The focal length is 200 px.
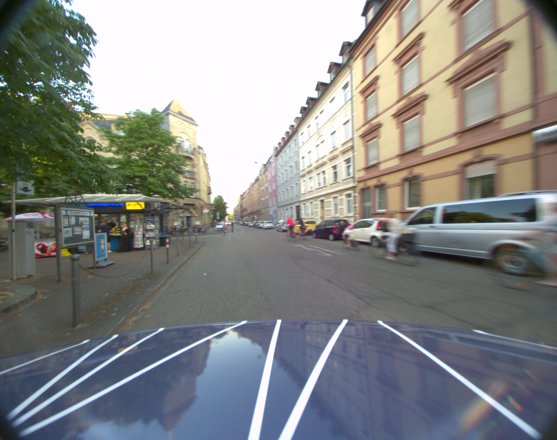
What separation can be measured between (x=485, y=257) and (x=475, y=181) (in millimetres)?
6762

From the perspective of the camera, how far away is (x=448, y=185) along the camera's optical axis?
10267 millimetres

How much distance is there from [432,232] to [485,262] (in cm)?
153

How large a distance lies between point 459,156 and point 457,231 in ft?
21.1

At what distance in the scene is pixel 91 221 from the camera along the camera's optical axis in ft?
21.0

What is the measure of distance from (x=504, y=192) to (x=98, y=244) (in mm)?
15940

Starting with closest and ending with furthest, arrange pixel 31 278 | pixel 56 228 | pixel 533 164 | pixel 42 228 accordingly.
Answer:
pixel 56 228, pixel 31 278, pixel 533 164, pixel 42 228

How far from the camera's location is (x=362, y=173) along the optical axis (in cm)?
1671

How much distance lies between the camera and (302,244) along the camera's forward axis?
12551 millimetres

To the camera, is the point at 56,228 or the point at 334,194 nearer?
the point at 56,228

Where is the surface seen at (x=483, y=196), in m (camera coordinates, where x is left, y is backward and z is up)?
(-11.36, -10.90, 1.41)

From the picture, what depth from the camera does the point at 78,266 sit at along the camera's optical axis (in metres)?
7.78

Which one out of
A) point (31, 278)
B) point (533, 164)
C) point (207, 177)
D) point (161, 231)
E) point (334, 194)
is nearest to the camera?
point (31, 278)

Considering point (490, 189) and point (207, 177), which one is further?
point (207, 177)

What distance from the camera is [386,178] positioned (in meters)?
14.3

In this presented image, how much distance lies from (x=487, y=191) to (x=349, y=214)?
947 centimetres

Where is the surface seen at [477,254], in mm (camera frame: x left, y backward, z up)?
(-5449, -5379, -892)

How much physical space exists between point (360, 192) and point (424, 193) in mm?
5757

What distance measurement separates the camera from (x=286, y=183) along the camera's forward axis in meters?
37.1

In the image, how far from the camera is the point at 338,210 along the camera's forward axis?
68.4 feet

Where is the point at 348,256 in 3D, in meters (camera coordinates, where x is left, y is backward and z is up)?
(-2.90, -8.24, -1.46)

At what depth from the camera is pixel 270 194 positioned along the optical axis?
50267 mm

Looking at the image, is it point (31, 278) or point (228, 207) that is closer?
point (31, 278)
